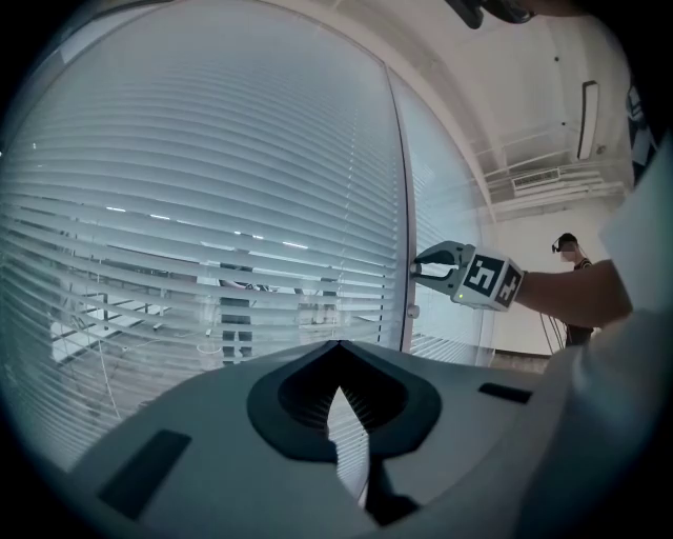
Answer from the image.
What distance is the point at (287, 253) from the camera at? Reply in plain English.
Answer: From the viewpoint of this photo, the point at (287, 253) is 0.212 meters away.
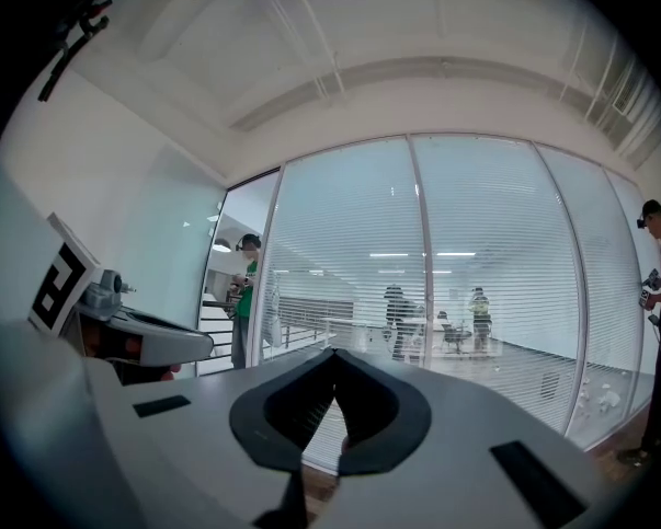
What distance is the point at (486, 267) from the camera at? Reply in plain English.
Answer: From the viewpoint of this photo, the point at (486, 267) is 0.623 meters away.
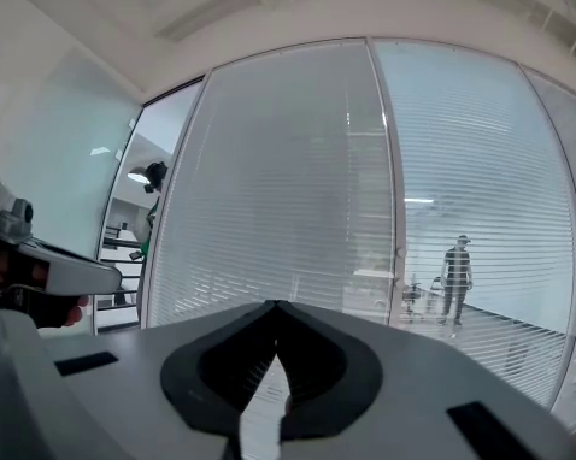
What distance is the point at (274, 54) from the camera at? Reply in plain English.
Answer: From the viewpoint of this photo, the point at (274, 54) is 0.814 meters away.
